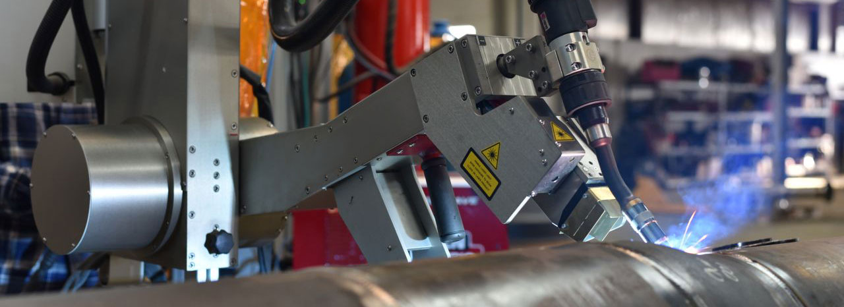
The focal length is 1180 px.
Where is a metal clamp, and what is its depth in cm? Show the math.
Location: (576, 53)
Edge pixels: (552, 41), (603, 68)
Span in pixels = √((603 - 552)² + (68 - 41)²) = 58 px
Real span ≈ 6.2 cm
Distance = focal length · real span / span in pixels = 1180 · 6.2 / 58 = 126.1 cm
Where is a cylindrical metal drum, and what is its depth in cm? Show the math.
Location: (105, 187)
Edge pixels: (33, 195), (180, 179)
Span in pixels = √((180 - 33)² + (195 - 179)²) = 148 px
Real span ≈ 20.2 cm
Distance = focal length · real span / span in pixels = 1180 · 20.2 / 148 = 161.1 cm
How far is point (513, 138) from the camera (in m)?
1.288
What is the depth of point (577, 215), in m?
1.277
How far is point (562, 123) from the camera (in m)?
1.277
